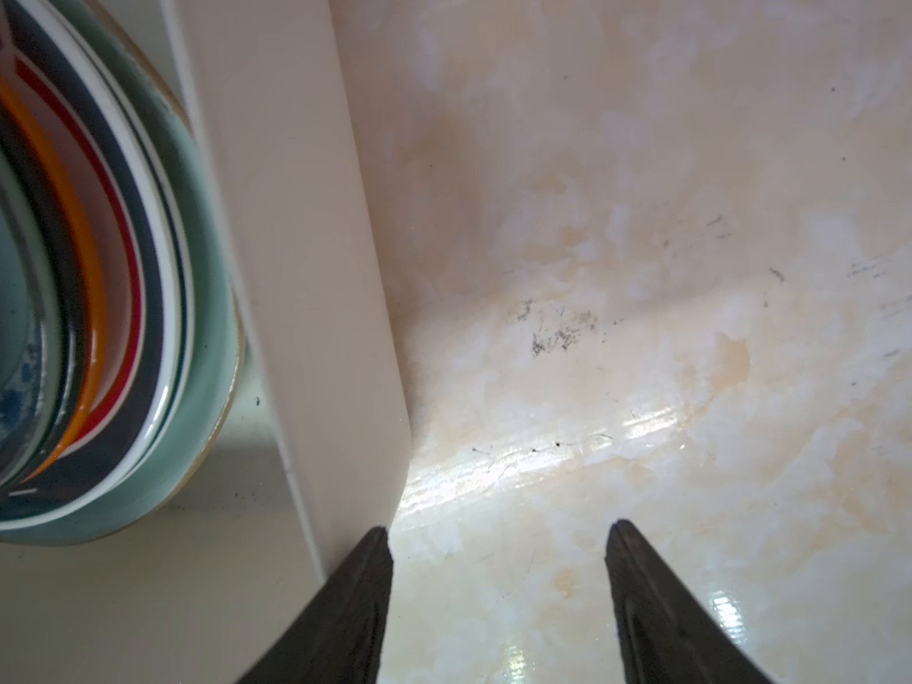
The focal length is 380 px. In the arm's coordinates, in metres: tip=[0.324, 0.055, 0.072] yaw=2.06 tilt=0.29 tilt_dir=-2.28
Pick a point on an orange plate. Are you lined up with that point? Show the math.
Orange plate: pixel (93, 284)
Where the gripper would land: (513, 427)
Offset right in the picture ~ -0.119 m
Offset up in the picture ~ 0.057 m
Picture right, in the arm's axes = (cos(yaw), sin(yaw)) = (cos(2.06), sin(2.06)) = (-0.470, 0.883)
Picture up, in the arm's axes = (-sin(yaw), cos(yaw)) = (-0.883, -0.470)
Move = offset right * picture right + offset up * picture up = -0.119 * (-0.470, 0.883) + 0.057 * (-0.883, -0.470) = (0.006, -0.132) m
New position = tip + move = (0.324, 0.055) + (0.006, -0.132) = (0.330, -0.077) m
Length of the move = sqrt(0.006**2 + (-0.132)**2) = 0.132 m
Lined up (within 0.02 m)? 0.132 >= 0.02, so no
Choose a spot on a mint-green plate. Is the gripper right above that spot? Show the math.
Mint-green plate: pixel (203, 331)
Where the gripper would land: (513, 427)
Offset right in the picture ~ -0.099 m
Offset up in the picture ~ 0.041 m
Picture right, in the arm's axes = (cos(yaw), sin(yaw)) = (cos(2.06), sin(2.06)) = (-0.470, 0.883)
Picture up, in the arm's axes = (-sin(yaw), cos(yaw)) = (-0.883, -0.470)
Move = offset right * picture right + offset up * picture up = -0.099 * (-0.470, 0.883) + 0.041 * (-0.883, -0.470) = (0.010, -0.107) m
New position = tip + move = (0.324, 0.055) + (0.010, -0.107) = (0.334, -0.052) m
Length of the move = sqrt(0.010**2 + (-0.107)**2) = 0.107 m
Lined up (within 0.02 m)? 0.107 >= 0.02, so no
